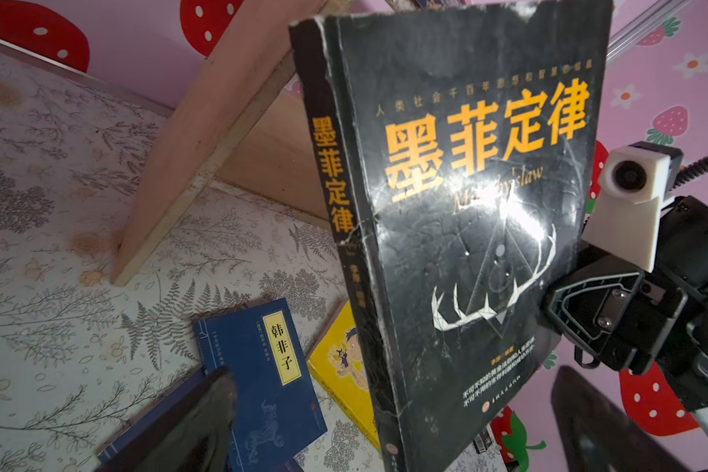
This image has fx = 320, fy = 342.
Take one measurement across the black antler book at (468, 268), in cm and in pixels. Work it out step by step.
Real size ≈ 20.1 cm
Edge pixels: (450, 9), (480, 429)
Size in pixels = √((480 - 450)² + (429 - 9)²) = 421 px
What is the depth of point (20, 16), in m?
0.42
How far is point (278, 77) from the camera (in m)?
0.23
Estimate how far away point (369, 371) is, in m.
0.14
